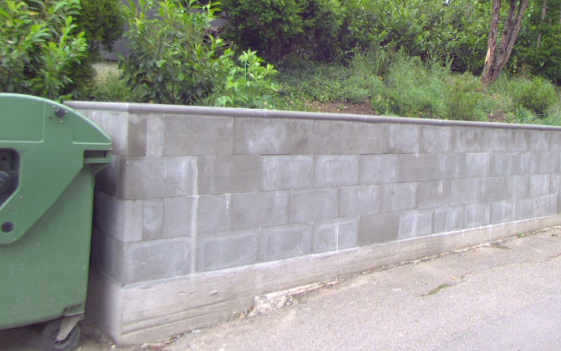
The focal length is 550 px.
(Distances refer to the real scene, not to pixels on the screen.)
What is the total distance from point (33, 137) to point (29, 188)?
10.0 inches

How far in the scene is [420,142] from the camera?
496 cm

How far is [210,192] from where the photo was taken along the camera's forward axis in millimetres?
3722

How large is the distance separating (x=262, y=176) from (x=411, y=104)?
335 centimetres

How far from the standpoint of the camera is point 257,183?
13.0ft

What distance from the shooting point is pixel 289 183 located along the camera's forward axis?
4.10 m

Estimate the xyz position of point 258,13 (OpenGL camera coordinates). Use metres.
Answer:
(-0.24, 1.74, -6.10)

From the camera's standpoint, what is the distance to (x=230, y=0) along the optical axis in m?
6.43

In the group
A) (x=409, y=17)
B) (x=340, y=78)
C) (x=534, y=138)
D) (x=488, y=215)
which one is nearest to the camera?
(x=488, y=215)

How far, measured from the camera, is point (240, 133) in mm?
3825

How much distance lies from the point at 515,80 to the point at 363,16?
11.3 feet

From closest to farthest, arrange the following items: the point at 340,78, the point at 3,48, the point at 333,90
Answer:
the point at 3,48 < the point at 333,90 < the point at 340,78

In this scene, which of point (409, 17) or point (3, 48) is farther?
point (409, 17)

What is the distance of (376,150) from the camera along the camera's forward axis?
4.66 meters

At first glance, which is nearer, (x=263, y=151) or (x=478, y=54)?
(x=263, y=151)

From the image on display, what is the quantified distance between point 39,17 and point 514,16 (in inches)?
330

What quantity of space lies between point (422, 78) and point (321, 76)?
2.07 meters

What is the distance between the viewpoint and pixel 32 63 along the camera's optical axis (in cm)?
458

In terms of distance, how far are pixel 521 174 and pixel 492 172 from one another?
602 millimetres

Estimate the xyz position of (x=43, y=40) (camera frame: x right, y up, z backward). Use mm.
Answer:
(-1896, 1052, -4542)

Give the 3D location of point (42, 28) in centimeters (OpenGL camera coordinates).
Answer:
(-191, 115, -456)

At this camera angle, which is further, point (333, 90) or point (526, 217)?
point (333, 90)

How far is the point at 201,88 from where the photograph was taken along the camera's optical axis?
5.45 m
